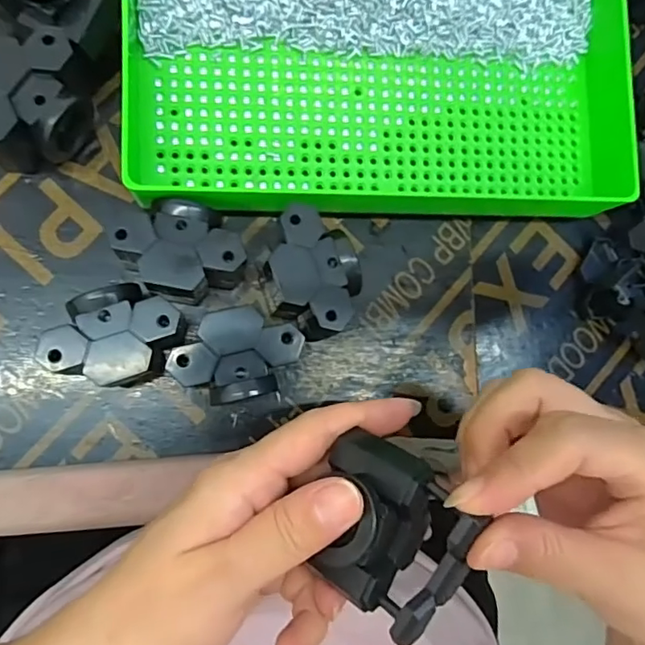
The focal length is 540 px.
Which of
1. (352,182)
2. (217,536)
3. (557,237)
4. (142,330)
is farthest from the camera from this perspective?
(557,237)

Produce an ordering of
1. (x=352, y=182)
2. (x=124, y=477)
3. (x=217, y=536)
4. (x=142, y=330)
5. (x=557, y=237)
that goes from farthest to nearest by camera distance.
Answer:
(x=557, y=237), (x=352, y=182), (x=124, y=477), (x=142, y=330), (x=217, y=536)

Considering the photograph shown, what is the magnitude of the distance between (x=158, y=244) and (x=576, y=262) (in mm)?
223

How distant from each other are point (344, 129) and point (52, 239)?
6.03 inches

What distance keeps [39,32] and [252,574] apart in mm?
235

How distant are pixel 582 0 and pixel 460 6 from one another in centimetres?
7.1

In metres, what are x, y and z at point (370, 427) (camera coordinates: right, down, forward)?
(0.019, 0.043, 0.222)

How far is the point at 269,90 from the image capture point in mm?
273

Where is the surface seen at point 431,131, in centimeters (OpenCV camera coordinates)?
(5.6, -9.8, 28.8)

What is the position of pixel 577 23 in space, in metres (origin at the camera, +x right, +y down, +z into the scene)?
(0.136, -0.160, 0.304)

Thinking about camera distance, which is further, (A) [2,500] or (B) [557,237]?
(B) [557,237]

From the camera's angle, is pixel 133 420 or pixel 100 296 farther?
pixel 133 420

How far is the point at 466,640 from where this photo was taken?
34.4cm

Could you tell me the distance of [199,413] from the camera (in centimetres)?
26.2

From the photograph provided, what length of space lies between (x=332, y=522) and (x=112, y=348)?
0.112 metres

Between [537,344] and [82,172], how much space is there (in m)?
0.251

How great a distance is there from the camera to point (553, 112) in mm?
302

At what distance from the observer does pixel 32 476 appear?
0.782ft

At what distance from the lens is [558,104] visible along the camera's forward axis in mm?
304

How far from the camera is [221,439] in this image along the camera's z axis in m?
0.263

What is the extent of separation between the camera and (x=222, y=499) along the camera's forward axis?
0.618 feet

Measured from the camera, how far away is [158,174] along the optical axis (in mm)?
259
